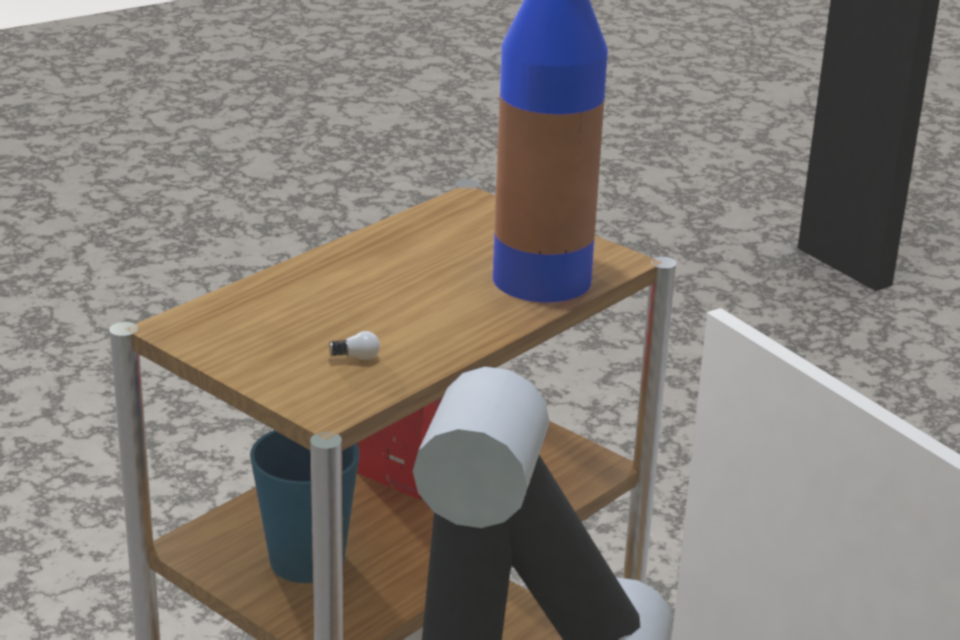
which one closer to camera, the point at (358, 113) or the bulb at (356, 346)? bulb at (356, 346)
which one closer to camera, the point at (908, 382) or the point at (235, 502)? point at (235, 502)
which one closer to camera, the point at (632, 263) or the point at (22, 410)? point at (632, 263)
which one closer to camera, the point at (545, 217) or the point at (674, 230)? point at (545, 217)
